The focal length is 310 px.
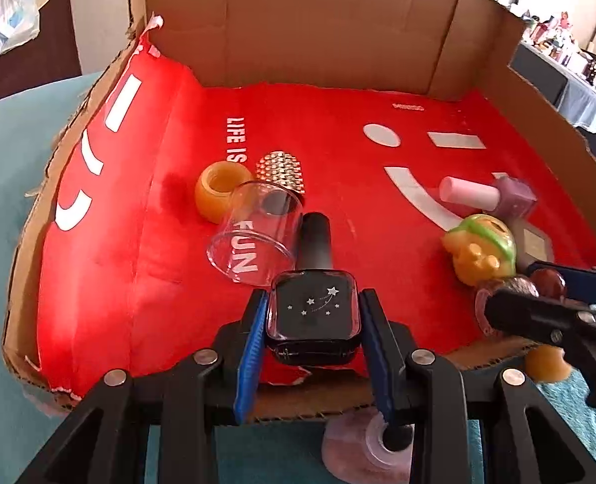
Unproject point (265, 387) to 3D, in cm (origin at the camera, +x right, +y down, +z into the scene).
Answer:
(-1.3, 5.7, 10.9)

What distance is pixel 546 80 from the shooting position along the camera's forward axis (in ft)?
2.56

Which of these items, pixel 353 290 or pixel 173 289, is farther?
pixel 173 289

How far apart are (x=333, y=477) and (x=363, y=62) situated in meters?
0.32

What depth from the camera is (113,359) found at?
102 millimetres

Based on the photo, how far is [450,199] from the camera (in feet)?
0.60

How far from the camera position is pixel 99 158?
13.8 centimetres

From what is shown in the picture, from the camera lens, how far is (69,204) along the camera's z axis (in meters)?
0.11

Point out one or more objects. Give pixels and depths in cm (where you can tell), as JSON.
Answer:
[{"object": "orange jar", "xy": [219, 190], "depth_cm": 16.5}, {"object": "red-lined cardboard tray", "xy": [315, 26], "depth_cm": 22.0}, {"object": "black nail polish bottle", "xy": [313, 316], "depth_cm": 10.6}, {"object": "clear bottle", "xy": [385, 445]}, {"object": "clear cup", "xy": [257, 236]}]

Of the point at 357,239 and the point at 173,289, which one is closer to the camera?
the point at 173,289

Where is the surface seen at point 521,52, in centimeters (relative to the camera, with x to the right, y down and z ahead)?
(94.4, -78.7, 85.5)

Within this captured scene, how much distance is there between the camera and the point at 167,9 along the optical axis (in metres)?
0.18

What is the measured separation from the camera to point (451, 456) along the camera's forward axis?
0.04 metres

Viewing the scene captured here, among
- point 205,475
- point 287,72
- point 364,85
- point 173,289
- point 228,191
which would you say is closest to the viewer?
point 205,475

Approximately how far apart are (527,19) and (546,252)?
1716 millimetres

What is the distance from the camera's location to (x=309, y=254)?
5.11 inches

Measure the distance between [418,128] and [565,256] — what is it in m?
0.18

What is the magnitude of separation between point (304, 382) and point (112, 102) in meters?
0.19
